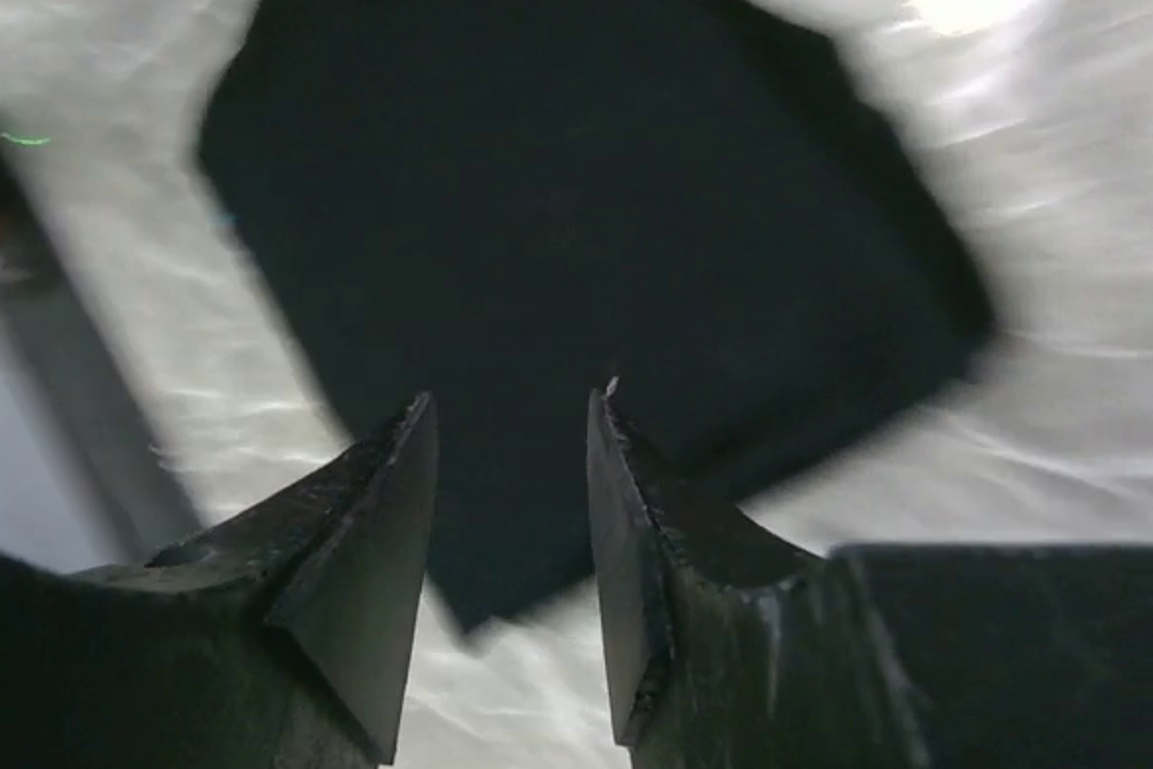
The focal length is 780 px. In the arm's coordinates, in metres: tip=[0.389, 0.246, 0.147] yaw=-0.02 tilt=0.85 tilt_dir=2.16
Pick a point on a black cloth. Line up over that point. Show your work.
Black cloth: pixel (525, 168)
Going straight down, the gripper lands at: (739, 304)
Offset right in the image: about -0.084 m
Offset up in the image: about 0.042 m
Image right, in the arm's axes = (cos(yaw), sin(yaw)) = (cos(-0.02), sin(-0.02)) = (1.000, -0.020)
Image up, in the arm's axes = (-sin(yaw), cos(yaw)) = (0.020, 1.000)
Move = offset right * image right + offset up * image up = -0.084 * (1.000, -0.020) + 0.042 * (0.020, 1.000) = (-0.083, 0.044) m
Goal = tip + move = (0.389, 0.246) + (-0.083, 0.044) = (0.306, 0.290) m
Length of the move = sqrt((-0.083)^2 + 0.044^2) = 0.094 m
Already lined up (within 0.02 m)? 0.094 >= 0.02, so no
